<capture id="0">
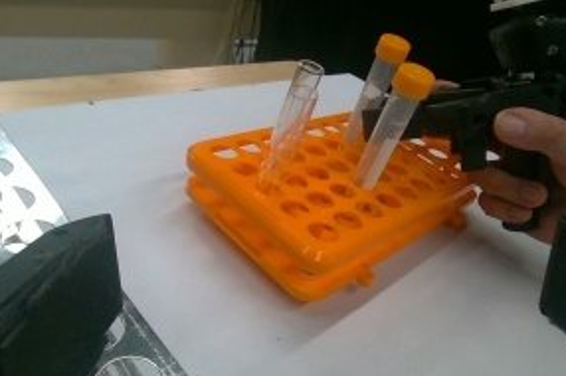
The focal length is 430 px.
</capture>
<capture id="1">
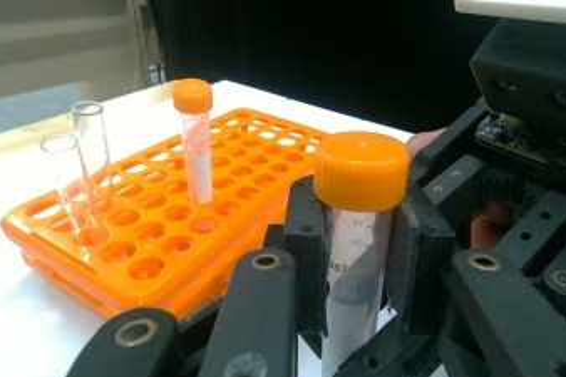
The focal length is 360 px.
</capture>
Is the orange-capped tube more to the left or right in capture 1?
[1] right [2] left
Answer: [2] left
